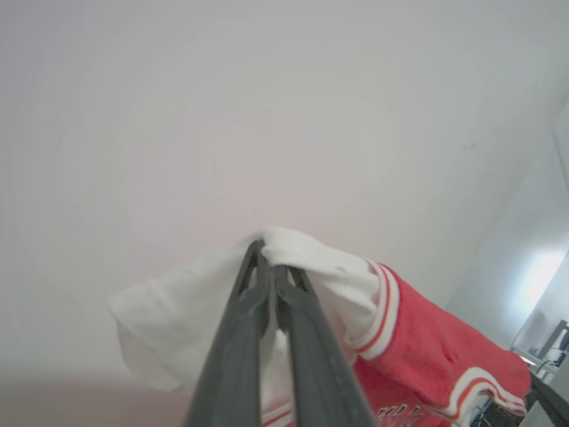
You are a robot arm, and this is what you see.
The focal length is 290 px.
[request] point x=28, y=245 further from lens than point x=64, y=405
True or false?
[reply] false
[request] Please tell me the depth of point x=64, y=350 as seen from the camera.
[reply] 24.1 cm
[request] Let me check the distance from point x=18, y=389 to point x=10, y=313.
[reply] 7.7 cm
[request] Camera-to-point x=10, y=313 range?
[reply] 21.4 cm
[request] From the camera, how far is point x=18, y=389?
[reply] 23.3 cm
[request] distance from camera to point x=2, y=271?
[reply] 20.4 cm
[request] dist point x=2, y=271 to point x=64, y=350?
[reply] 8.6 cm
